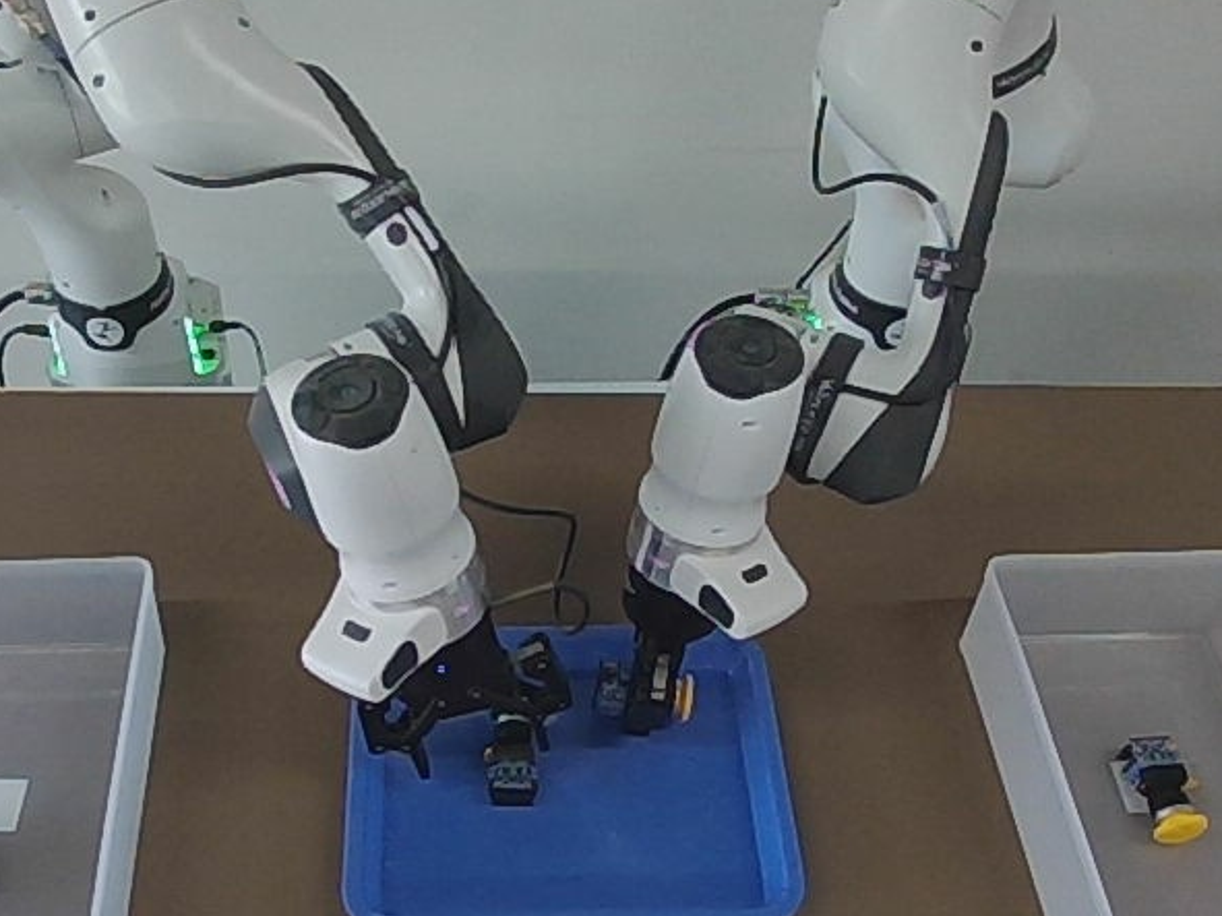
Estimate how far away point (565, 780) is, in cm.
98.9
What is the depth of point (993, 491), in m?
1.172
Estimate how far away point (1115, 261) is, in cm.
194.3
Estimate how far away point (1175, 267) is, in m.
1.951
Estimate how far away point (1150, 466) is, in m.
1.202
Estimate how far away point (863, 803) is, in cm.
98.9
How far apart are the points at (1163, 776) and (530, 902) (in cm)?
50.0
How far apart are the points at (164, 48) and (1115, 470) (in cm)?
91.6
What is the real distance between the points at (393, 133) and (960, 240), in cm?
110.1
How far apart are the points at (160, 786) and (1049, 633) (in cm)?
74.0
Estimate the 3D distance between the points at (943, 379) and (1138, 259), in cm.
139.2
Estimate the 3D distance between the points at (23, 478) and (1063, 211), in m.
1.511
